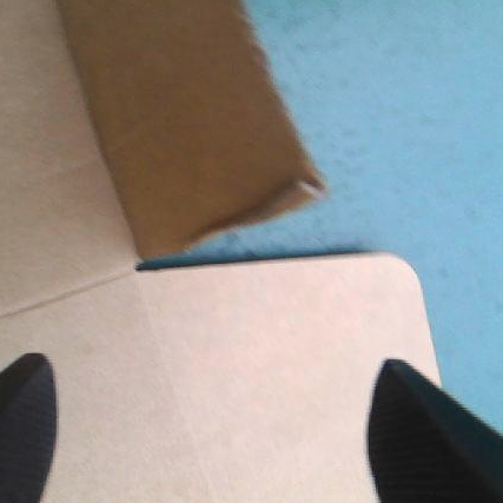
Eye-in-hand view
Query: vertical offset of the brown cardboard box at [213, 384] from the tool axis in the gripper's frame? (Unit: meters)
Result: In the gripper frame, the vertical correction needed to align with the brown cardboard box at [213, 384] is 0.046 meters down.
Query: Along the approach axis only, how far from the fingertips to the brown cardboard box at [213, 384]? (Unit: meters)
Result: The brown cardboard box at [213, 384] is 0.072 meters ahead.
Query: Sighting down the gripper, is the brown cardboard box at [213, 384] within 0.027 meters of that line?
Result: no
